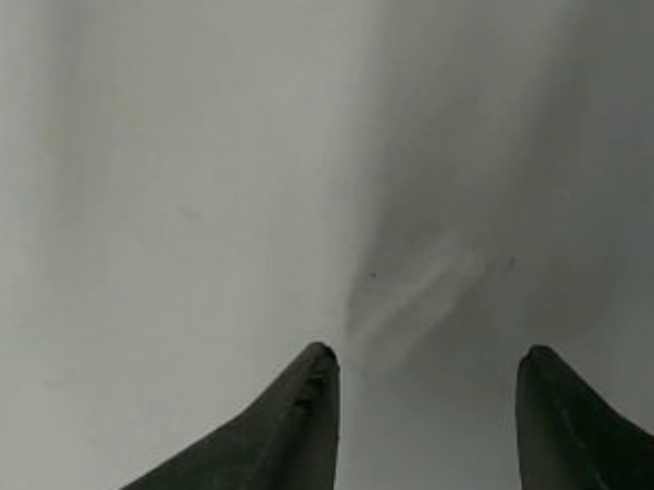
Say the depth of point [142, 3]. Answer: approx. 5.5 inches
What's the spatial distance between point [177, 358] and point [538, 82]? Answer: approx. 4.1 inches
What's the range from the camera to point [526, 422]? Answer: approx. 5.2 inches
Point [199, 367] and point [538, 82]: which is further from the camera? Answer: point [199, 367]
